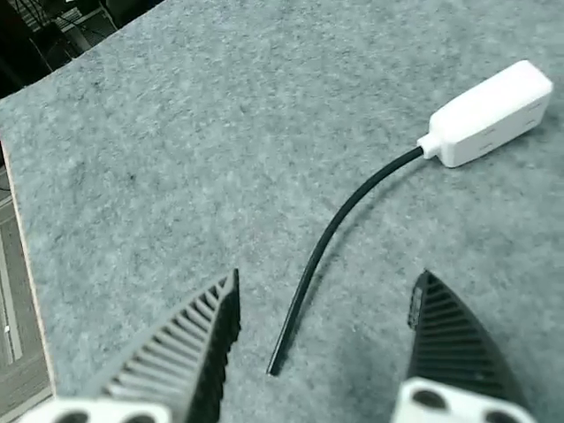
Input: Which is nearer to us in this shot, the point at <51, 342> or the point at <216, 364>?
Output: The point at <216, 364>.
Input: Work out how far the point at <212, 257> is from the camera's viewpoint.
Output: 8.0 in.
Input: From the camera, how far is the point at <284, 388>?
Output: 6.5 in.
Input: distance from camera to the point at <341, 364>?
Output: 6.5 in.
